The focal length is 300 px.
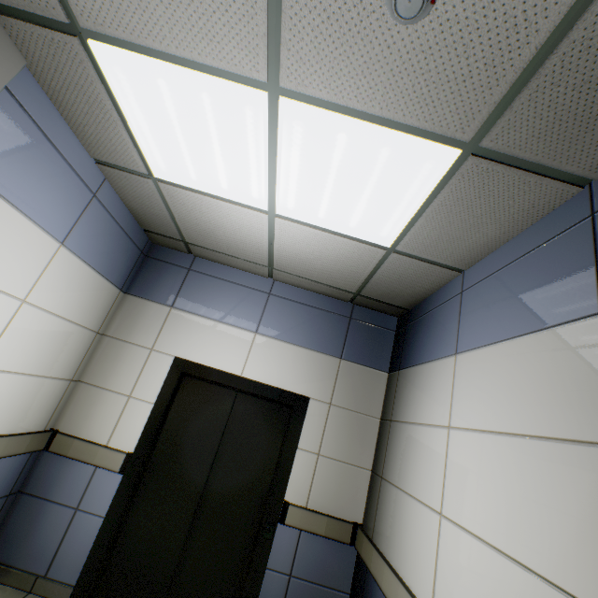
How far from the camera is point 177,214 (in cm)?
282

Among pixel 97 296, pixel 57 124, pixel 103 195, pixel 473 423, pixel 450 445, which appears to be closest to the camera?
pixel 473 423

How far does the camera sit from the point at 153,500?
2846 mm

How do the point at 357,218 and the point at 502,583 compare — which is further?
the point at 357,218

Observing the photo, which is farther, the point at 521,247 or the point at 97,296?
the point at 97,296

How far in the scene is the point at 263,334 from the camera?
133 inches

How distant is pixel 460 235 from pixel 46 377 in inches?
139

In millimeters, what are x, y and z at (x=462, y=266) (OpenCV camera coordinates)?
(1267, -251, 2324)

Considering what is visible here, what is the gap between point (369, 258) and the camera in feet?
8.47

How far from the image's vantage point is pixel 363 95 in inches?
53.6

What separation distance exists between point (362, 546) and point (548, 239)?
276 cm

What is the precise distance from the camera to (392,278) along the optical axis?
2.79 metres

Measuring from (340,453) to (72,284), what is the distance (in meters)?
2.96

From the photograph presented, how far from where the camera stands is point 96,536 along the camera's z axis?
8.54 feet

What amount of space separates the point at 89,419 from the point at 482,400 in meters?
3.39

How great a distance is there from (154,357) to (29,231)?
5.23 feet

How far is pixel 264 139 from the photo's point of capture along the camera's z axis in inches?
68.6

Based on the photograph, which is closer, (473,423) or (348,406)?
(473,423)

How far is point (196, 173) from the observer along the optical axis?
219 cm

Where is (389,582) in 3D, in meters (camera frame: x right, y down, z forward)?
(0.61, 1.91, 2.02)

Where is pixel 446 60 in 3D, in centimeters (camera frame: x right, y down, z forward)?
(57, -92, 116)

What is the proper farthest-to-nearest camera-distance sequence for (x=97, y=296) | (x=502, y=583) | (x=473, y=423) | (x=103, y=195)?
(x=97, y=296) > (x=103, y=195) > (x=473, y=423) > (x=502, y=583)

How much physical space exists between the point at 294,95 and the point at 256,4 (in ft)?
1.21
